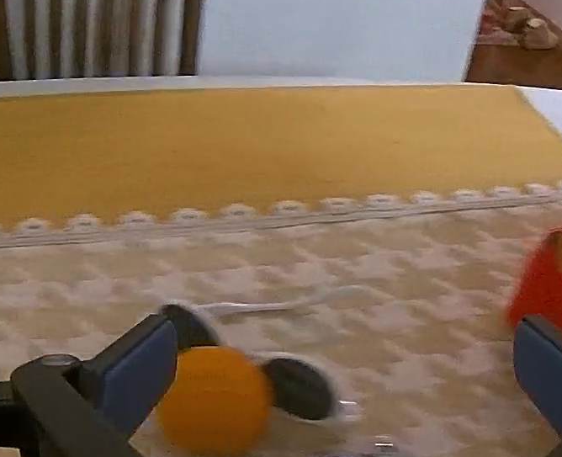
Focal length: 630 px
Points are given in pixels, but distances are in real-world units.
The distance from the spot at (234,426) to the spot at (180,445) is 3 centimetres.
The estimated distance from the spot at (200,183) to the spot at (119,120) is 10 centimetres.
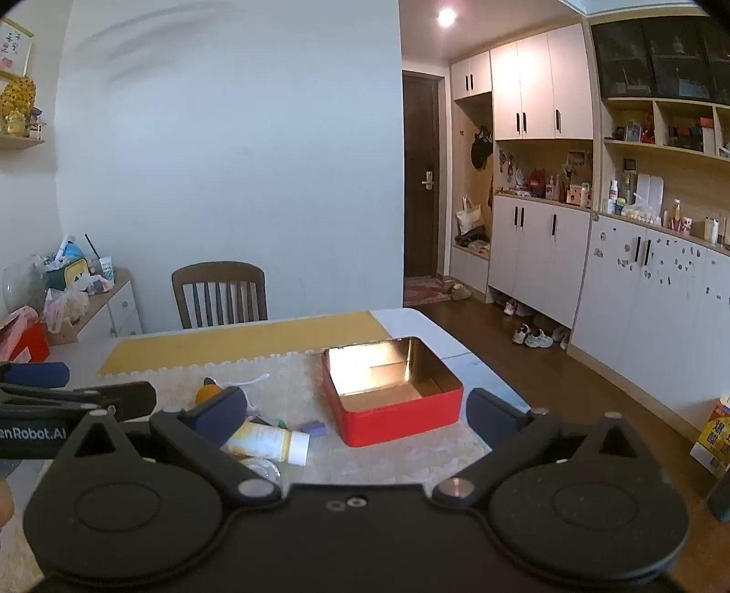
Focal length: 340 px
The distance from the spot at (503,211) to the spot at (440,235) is 91 centimetres.
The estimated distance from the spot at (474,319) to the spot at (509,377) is 83 centimetres.
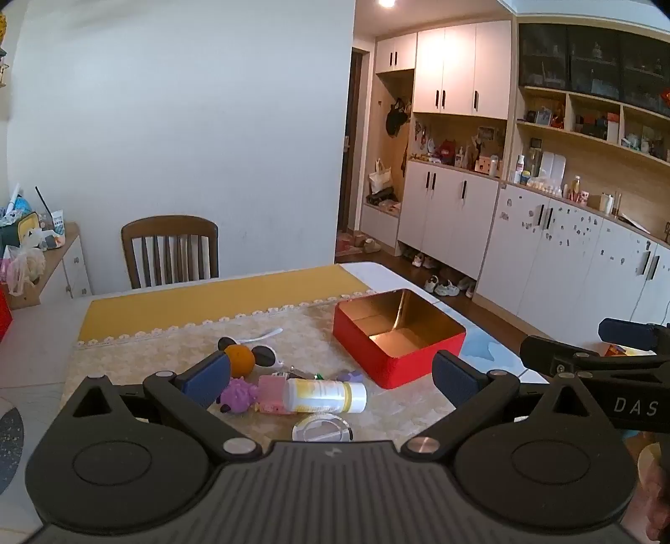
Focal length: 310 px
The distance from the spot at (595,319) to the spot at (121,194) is 261 centimetres.
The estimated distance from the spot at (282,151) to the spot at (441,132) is 196 centimetres.
